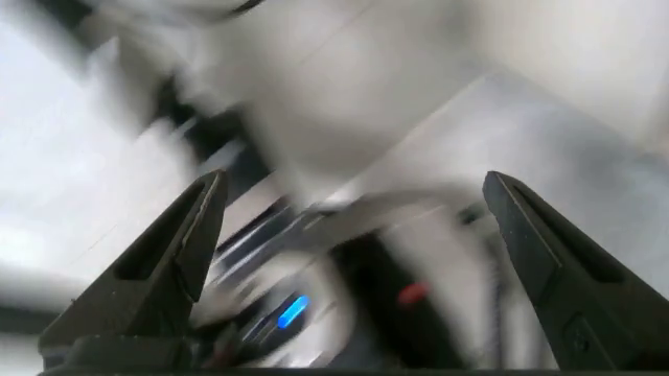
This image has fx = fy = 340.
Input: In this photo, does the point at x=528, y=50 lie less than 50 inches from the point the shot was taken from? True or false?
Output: True
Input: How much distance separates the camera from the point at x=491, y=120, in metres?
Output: Roughly 0.856 metres
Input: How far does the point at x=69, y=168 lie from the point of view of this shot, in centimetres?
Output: Roughly 68.3 centimetres
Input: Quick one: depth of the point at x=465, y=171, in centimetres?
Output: Roughly 83.4 centimetres
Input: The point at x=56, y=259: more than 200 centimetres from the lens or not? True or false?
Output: False
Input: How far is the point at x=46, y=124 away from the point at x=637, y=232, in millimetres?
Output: Roughly 1089 millimetres
